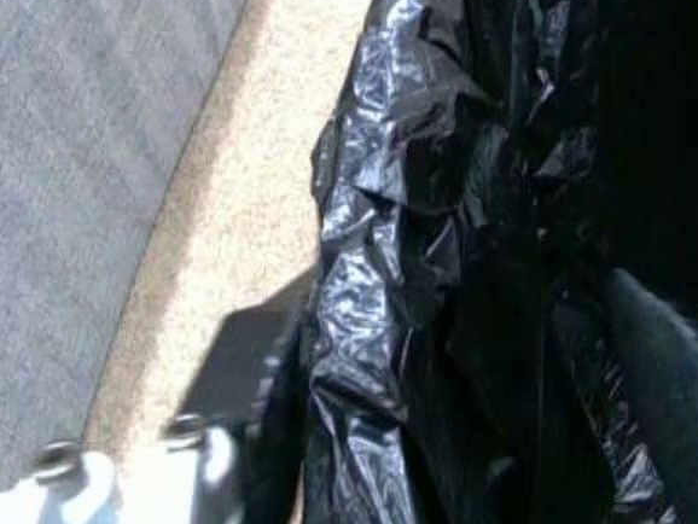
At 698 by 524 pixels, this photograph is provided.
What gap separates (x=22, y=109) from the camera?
0.36 meters

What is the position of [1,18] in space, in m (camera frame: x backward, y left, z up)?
(-0.348, 0.186, 0.098)

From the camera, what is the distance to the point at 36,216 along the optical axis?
0.38 m

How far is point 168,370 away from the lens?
0.43m

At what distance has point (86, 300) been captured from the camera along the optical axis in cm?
42.3

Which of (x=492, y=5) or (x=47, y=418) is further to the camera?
(x=47, y=418)

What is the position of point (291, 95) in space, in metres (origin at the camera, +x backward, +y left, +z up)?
(-0.494, 0.045, 0.101)

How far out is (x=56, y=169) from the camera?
1.282 feet

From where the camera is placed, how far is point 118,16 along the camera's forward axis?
0.42m

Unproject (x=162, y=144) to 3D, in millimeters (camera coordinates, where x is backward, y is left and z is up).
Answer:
(-480, 142, 68)

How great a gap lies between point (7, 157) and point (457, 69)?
0.32 m

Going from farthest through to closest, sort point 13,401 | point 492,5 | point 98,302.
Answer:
point 98,302 → point 13,401 → point 492,5

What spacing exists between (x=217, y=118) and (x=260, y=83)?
4.1cm

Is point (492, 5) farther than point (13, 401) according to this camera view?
No

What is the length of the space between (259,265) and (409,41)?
330 millimetres

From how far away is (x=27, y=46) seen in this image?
0.36 m

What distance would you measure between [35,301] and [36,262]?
18mm

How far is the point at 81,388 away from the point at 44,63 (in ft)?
0.52

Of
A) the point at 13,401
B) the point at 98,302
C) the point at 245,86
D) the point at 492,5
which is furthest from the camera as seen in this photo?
the point at 245,86

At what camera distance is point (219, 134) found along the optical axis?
19.70 inches

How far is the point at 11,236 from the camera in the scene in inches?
14.33

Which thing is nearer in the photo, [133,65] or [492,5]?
[492,5]
